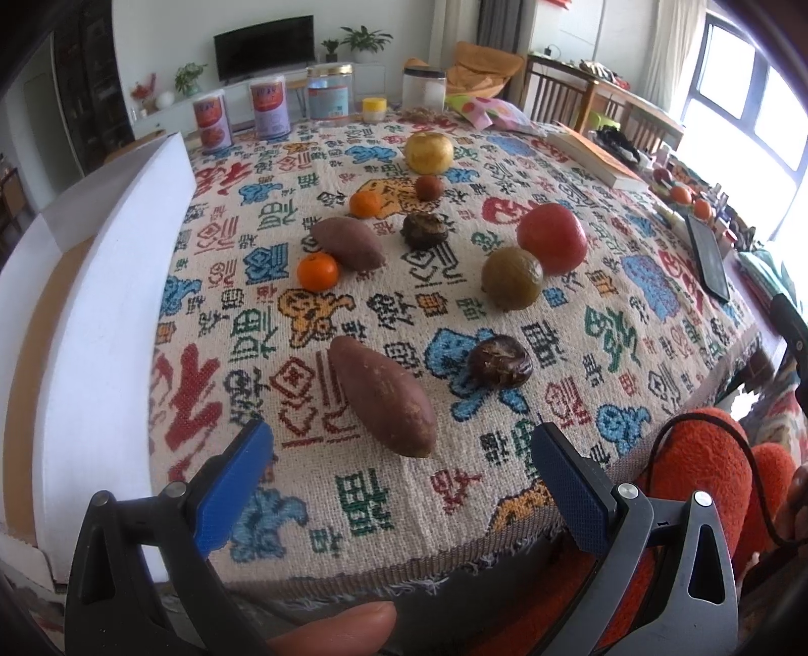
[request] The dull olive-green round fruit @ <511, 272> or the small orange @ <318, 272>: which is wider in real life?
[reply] dull olive-green round fruit
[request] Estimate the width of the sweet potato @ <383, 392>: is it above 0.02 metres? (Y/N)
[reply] Y
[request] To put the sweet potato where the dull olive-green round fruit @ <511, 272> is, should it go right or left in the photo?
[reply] right
